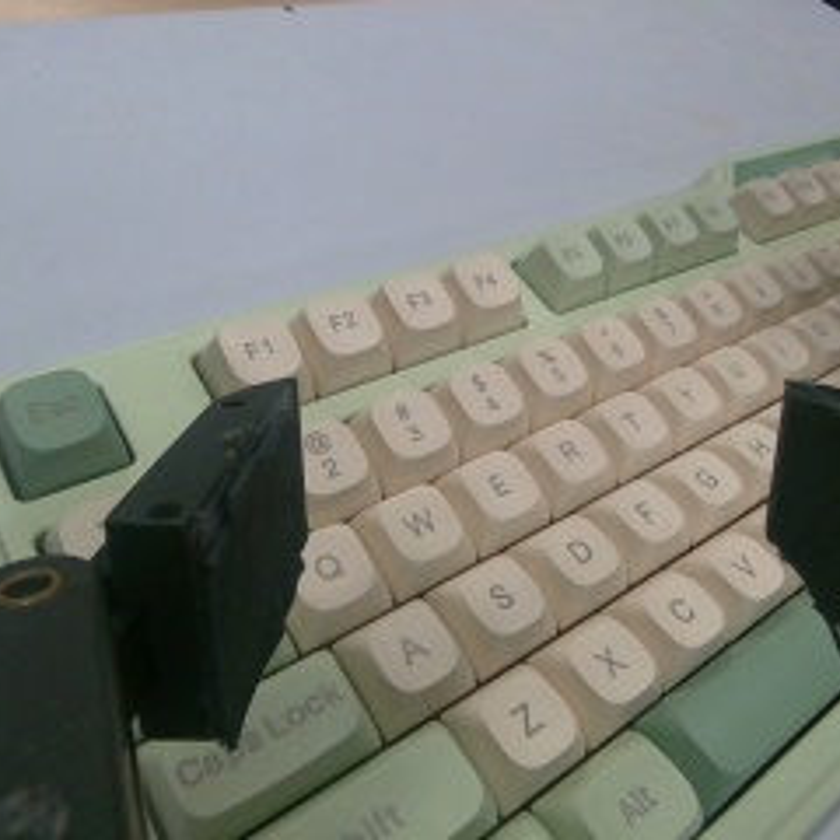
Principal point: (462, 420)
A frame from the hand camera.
camera frame is x forward, y right, z up. where is the key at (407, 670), in mm?

(119, -8, -39)

